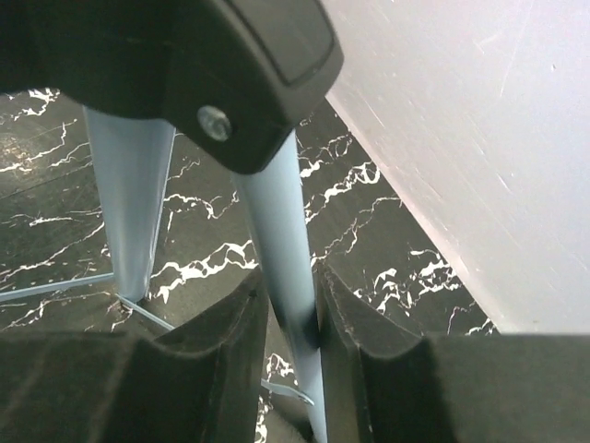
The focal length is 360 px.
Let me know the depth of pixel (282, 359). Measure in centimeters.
31
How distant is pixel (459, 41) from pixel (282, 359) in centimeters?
31
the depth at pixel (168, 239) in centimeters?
30
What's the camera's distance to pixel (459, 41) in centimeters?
31
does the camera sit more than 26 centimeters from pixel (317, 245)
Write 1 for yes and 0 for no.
1
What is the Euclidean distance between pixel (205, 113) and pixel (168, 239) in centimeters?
26
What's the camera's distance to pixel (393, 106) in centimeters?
39
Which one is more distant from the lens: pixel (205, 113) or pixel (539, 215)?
pixel (539, 215)
